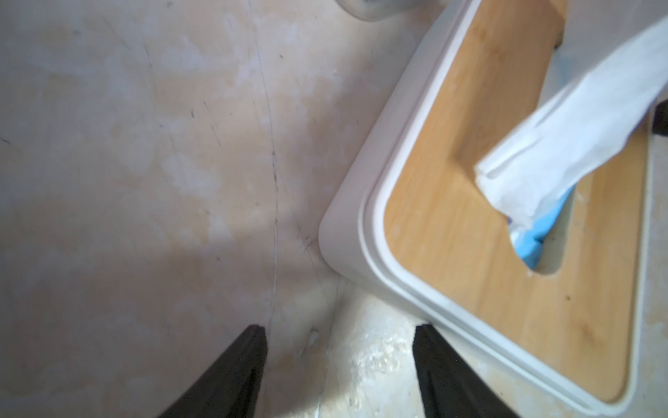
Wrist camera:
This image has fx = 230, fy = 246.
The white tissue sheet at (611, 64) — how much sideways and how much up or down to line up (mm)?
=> right by 82 / up by 92
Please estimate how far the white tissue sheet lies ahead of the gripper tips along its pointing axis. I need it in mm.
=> 19
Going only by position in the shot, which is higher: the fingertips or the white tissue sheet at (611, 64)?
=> the white tissue sheet at (611, 64)
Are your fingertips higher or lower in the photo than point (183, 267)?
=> lower
